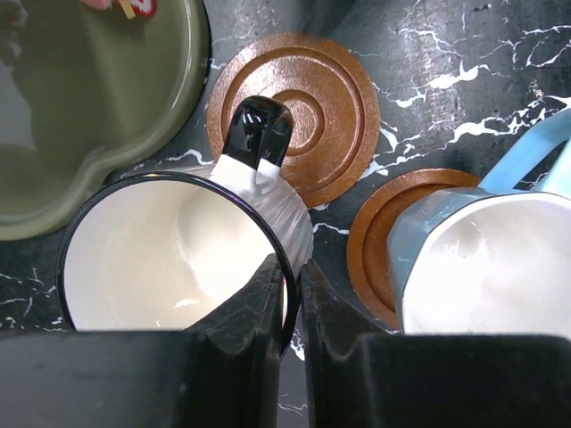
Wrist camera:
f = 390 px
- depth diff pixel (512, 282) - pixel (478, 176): -46 millimetres.
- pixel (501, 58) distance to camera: 229 millimetres.
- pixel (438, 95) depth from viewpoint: 237 millimetres.
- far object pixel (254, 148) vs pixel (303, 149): Pixel (303, 149).
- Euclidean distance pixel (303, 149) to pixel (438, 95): 90 millimetres.
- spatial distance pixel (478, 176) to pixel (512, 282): 75 millimetres.
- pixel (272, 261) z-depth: 133 millimetres.
